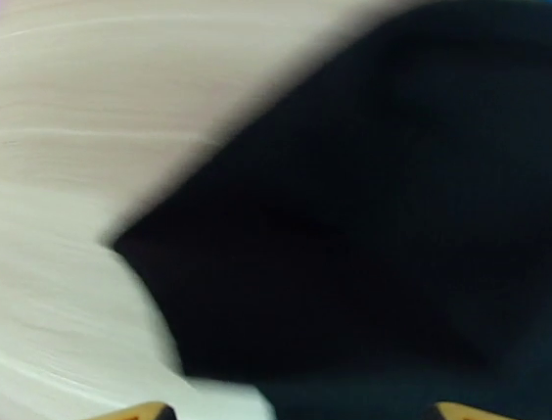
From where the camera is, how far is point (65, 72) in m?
0.28

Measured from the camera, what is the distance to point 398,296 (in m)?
0.22

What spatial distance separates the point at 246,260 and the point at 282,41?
14.3 cm

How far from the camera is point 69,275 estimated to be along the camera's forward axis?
0.844ft

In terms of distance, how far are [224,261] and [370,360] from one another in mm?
100

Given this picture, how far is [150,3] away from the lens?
0.27 meters

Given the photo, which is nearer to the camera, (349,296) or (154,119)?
(349,296)

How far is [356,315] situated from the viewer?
221 mm

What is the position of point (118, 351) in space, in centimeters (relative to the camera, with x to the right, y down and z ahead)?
(-10.5, 9.3, 24.6)

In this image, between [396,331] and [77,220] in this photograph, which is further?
[77,220]

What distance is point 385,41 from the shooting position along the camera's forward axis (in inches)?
9.47

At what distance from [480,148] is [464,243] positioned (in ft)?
0.19

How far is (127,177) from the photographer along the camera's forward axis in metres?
0.26

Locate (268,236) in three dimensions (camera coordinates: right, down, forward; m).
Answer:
(-0.004, 0.015, 0.236)

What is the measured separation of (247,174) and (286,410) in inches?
5.66

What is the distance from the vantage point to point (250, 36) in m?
0.26

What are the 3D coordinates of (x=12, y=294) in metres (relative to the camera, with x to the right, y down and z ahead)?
(-0.207, 0.063, 0.264)

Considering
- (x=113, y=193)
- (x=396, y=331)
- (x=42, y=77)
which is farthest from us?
(x=42, y=77)

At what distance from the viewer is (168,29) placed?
268 mm

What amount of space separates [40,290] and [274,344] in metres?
0.18

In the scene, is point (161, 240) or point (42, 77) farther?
point (42, 77)

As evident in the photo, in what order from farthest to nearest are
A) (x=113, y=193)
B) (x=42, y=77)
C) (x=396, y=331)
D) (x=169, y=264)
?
1. (x=42, y=77)
2. (x=113, y=193)
3. (x=169, y=264)
4. (x=396, y=331)

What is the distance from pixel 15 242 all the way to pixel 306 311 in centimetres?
22.7
